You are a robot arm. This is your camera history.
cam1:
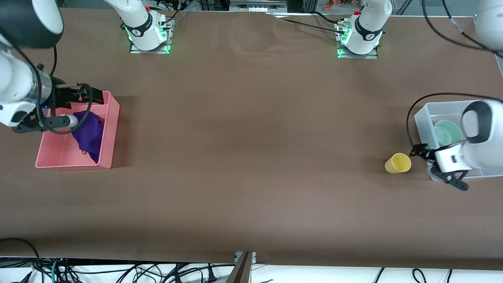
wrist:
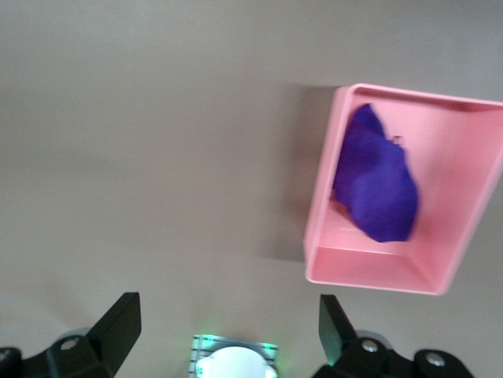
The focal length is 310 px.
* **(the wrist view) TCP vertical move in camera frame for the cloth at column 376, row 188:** Up.
